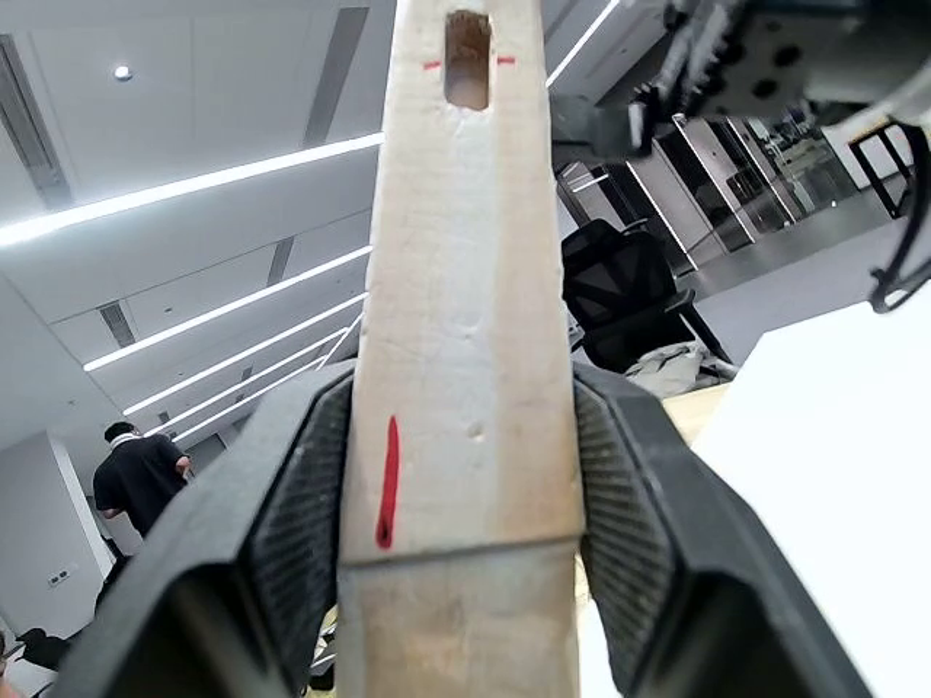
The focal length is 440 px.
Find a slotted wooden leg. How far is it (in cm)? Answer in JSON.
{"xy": [460, 531], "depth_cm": 6.9}
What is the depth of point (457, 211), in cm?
9.0
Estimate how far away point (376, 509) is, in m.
0.070
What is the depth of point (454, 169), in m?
0.093
